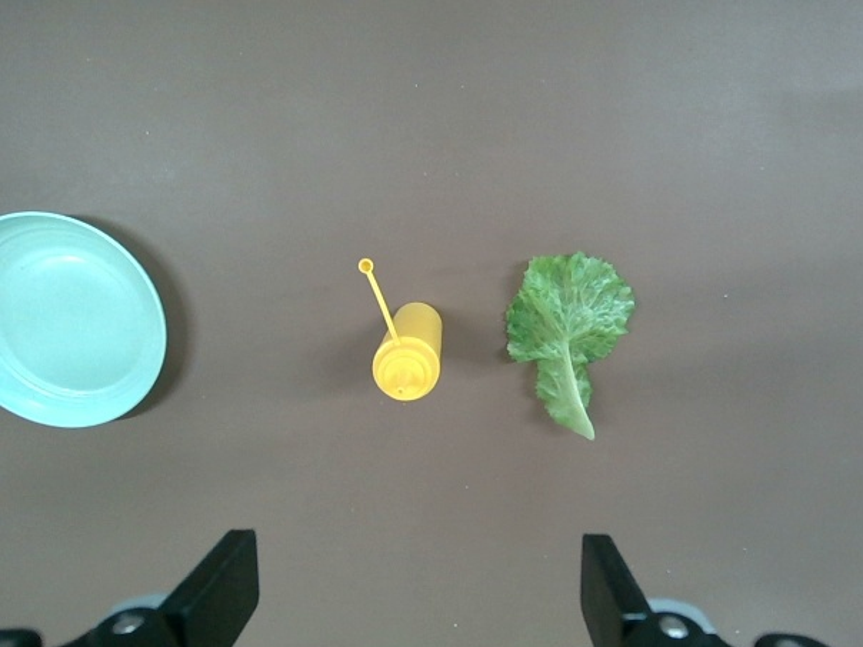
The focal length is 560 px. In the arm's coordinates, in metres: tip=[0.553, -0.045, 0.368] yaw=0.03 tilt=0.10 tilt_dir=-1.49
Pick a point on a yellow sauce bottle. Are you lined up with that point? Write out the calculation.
Yellow sauce bottle: at (409, 350)
Where the gripper would land: (440, 356)
Offset right in the image ≈ -0.020 m
Offset up in the image ≈ 0.009 m
Image right, in the arm's axes = (cos(yaw), sin(yaw)) = (cos(0.03), sin(0.03)) = (1.000, 0.030)
Image up, in the arm's axes = (-sin(yaw), cos(yaw)) = (-0.030, 1.000)
Move = offset right · image right + offset up · image up = -0.020 · (1.000, 0.030) + 0.009 · (-0.030, 1.000) = (-0.020, 0.008) m
New position = tip + move = (0.553, -0.045) + (-0.020, 0.008) = (0.533, -0.037) m
Length of the move = √((-0.020)² + 0.008²) = 0.022 m
Lined up (within 0.02 m)? 0.022 ≥ 0.02, so no
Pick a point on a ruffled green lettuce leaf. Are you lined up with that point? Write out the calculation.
Ruffled green lettuce leaf: at (569, 323)
Where the gripper would land: (440, 356)
Offset right in the image ≈ 0.116 m
Offset up in the image ≈ 0.002 m
Image right, in the arm's axes = (cos(yaw), sin(yaw)) = (cos(0.03), sin(0.03)) = (1.000, 0.030)
Image up, in the arm's axes = (-sin(yaw), cos(yaw)) = (-0.030, 1.000)
Move = offset right · image right + offset up · image up = 0.116 · (1.000, 0.030) + 0.002 · (-0.030, 1.000) = (0.116, 0.005) m
New position = tip + move = (0.553, -0.045) + (0.116, 0.005) = (0.669, -0.040) m
Length of the move = √(0.116² + 0.005²) = 0.116 m
Lined up (within 0.02 m)? 0.116 ≥ 0.02, so no
